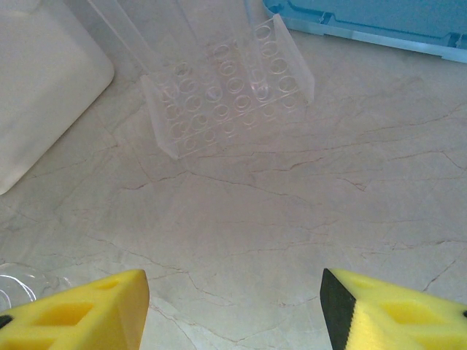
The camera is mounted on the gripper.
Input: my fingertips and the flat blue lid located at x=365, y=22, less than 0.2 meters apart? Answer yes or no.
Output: no
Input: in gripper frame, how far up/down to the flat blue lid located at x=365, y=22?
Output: up by 0.084 meters
